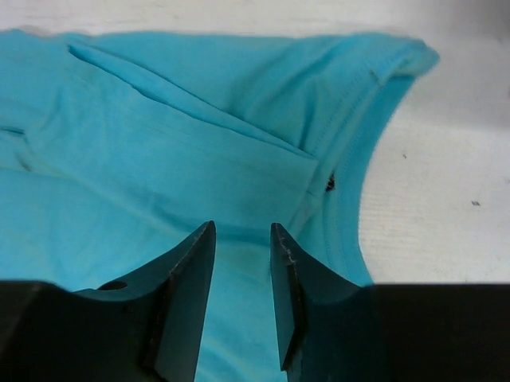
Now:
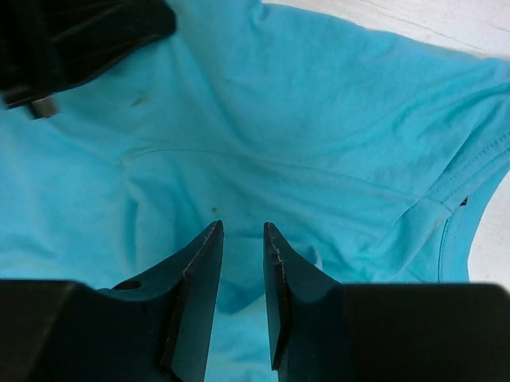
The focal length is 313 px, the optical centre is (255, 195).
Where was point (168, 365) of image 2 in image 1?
on the gripper
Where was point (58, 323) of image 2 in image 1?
on the gripper
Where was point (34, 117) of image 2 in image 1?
moved
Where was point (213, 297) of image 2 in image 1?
on the gripper
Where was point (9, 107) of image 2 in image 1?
out of view
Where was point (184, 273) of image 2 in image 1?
on the gripper
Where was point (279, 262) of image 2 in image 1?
on the gripper
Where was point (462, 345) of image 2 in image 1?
on the gripper
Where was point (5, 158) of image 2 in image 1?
out of view
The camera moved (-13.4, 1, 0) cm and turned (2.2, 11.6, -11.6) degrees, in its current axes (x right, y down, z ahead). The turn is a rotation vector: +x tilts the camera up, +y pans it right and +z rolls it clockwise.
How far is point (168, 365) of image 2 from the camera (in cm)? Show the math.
Same point in image 1: it moves with the camera, so can't triangulate
Estimated depth ≈ 6.7 cm
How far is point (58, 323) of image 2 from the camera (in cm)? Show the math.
Same point in image 1: it moves with the camera, so can't triangulate
Estimated depth ≈ 3.2 cm
